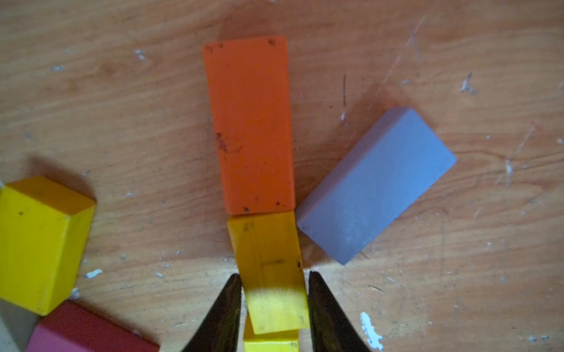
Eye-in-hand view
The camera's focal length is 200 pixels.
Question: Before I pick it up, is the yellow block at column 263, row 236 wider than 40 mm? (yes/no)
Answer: no

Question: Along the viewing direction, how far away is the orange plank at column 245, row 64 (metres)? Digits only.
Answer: 0.069

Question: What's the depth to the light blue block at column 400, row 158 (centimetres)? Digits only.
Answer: 7.5

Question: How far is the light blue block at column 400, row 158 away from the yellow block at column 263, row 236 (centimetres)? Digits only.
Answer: 6.2

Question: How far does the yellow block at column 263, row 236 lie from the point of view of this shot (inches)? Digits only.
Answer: 3.3

